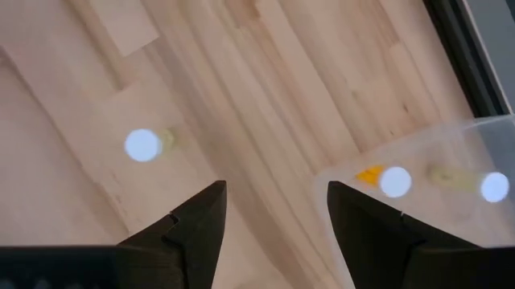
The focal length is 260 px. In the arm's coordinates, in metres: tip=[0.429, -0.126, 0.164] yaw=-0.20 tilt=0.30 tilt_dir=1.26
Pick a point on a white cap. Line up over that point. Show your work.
White cap: at (143, 144)
Where the gripper would land: (261, 152)
Offset right in the picture ≈ -0.098 m
Offset up in the picture ≈ 0.013 m
Picture right, in the arm's axes = (cos(yaw), sin(yaw)) = (cos(-0.20), sin(-0.20)) = (0.980, -0.199)
Picture up, in the arm's axes = (-sin(yaw), cos(yaw)) = (0.199, 0.980)
Move = offset right · picture right + offset up · picture up = -0.098 · (0.980, -0.199) + 0.013 · (0.199, 0.980) = (-0.093, 0.032) m
Goal = tip + move = (0.429, -0.126) + (-0.093, 0.032) = (0.336, -0.094) m
Length of the move = √((-0.093)² + 0.032²) = 0.098 m
Already lined up (within 0.02 m)? 0.098 ≥ 0.02, so no
